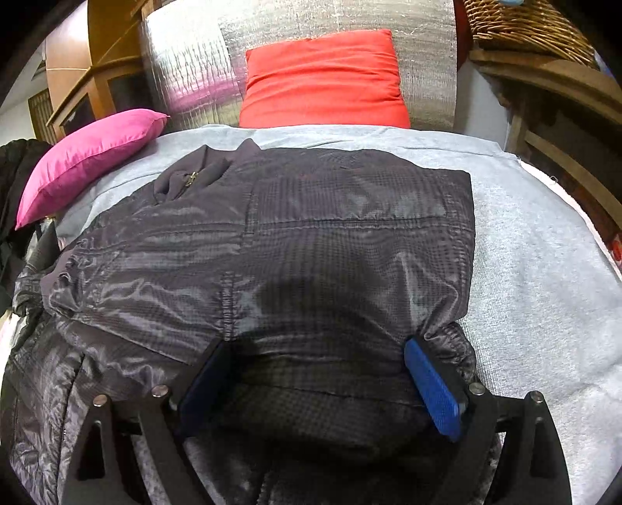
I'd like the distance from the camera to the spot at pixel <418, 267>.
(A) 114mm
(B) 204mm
(A) 114mm

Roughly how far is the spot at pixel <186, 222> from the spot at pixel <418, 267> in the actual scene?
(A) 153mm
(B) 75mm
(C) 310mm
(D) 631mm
(A) 153mm

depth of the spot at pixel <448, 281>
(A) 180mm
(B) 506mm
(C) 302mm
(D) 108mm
(D) 108mm

